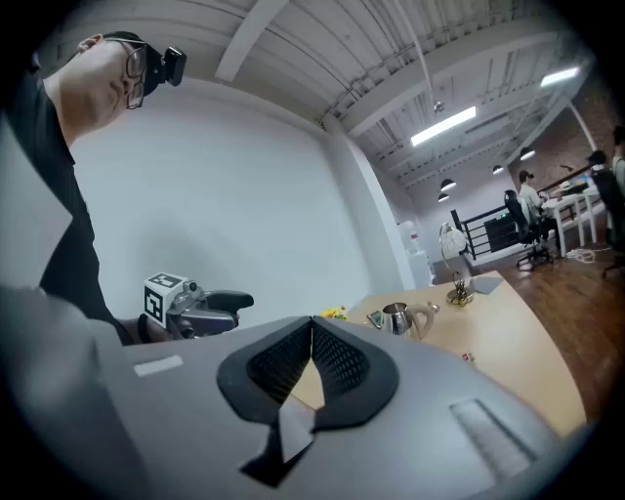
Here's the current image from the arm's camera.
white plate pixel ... No white plate visible
pixel of the teapot ... column 395, row 318
the spot at column 306, row 259/the spot at column 410, row 287 closer to camera ... The spot at column 306, row 259
point-to-point distance the spot at column 413, row 278–the spot at column 260, row 223 ... 80 inches
